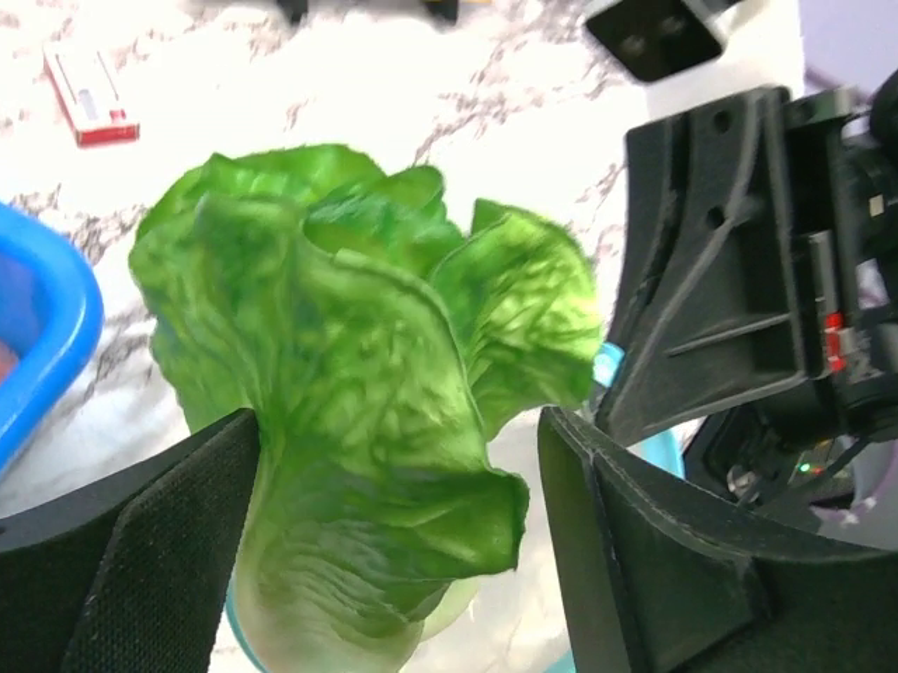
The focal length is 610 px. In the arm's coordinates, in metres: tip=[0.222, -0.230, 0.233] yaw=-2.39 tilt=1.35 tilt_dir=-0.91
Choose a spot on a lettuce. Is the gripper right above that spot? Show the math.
Lettuce: at (375, 325)
Going straight down, the gripper lands at: (398, 419)
Offset right in the image: about -0.015 m
Offset up in the image: about 0.010 m
Image right, in the arm's axes = (cos(yaw), sin(yaw)) = (cos(-2.39), sin(-2.39)) = (-0.731, -0.683)
Image up, in the arm's axes = (-sin(yaw), cos(yaw)) = (0.683, -0.731)
Move = offset right * image right + offset up * image up = -0.015 * (-0.731, -0.683) + 0.010 * (0.683, -0.731) = (0.018, 0.003) m
New position = tip + move = (0.222, -0.230) + (0.018, 0.003) = (0.240, -0.227) m
Length of the move = sqrt(0.018^2 + 0.003^2) = 0.018 m
Lined up (within 0.02 m)? 0.018 < 0.02, so yes
